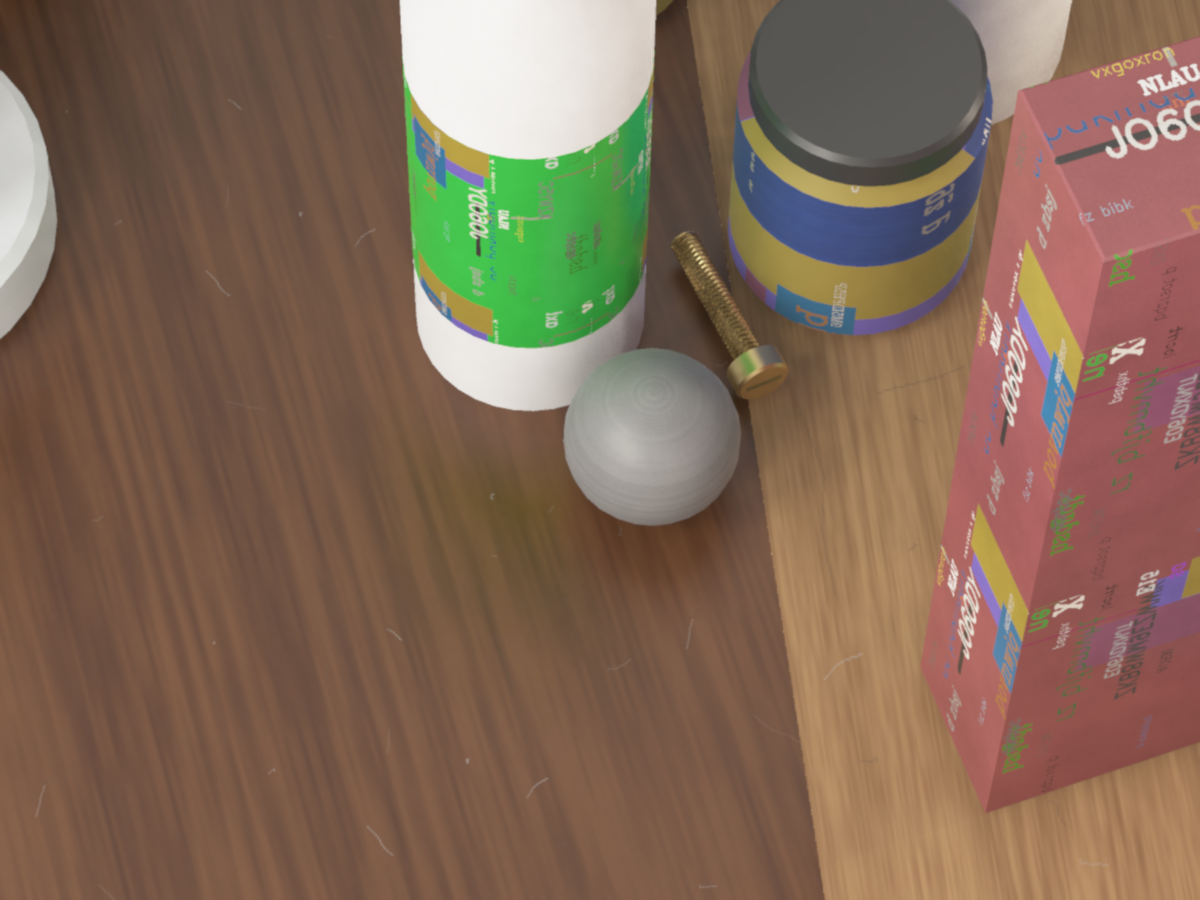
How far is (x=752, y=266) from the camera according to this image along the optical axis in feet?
4.599

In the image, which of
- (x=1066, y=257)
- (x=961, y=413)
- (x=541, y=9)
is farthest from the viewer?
(x=961, y=413)

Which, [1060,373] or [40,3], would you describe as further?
[40,3]

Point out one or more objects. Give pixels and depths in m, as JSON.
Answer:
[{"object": "ball", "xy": [652, 437], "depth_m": 1.332}, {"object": "bolt", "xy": [749, 357], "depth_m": 1.386}]

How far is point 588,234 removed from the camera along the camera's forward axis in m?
1.313

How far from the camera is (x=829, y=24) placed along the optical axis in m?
1.348

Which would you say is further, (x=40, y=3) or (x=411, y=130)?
(x=40, y=3)

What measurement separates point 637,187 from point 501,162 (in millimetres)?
63

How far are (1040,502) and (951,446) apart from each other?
0.758ft

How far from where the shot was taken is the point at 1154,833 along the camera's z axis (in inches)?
52.14

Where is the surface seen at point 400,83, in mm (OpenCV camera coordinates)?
(-69, -126, 1461)

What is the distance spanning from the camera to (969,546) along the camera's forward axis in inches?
49.13

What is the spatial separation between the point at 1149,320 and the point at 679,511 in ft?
0.972

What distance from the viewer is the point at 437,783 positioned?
1.331 metres

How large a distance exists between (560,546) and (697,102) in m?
0.179

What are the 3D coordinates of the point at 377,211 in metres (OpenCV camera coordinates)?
(-0.075, -0.081, 1.435)

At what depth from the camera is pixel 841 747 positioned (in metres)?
1.338

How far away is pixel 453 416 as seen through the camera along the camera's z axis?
4.581 ft
